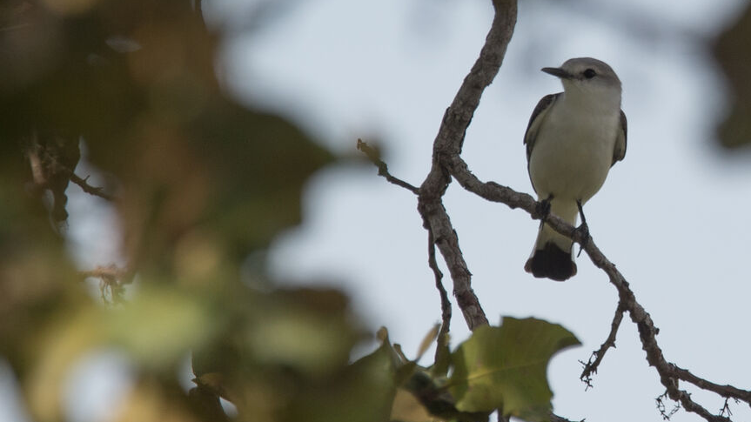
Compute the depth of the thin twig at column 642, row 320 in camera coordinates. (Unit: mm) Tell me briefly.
Roughly 694 mm from the viewpoint.
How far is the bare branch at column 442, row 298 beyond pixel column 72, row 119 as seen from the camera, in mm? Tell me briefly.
Roughly 297 mm farther from the camera.
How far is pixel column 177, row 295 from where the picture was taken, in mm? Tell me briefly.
Approximately 404 mm.
